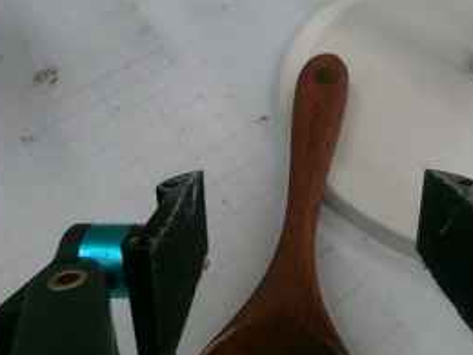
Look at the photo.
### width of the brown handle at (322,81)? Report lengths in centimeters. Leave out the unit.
1.6

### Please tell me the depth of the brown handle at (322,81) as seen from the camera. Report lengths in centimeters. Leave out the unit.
17.5

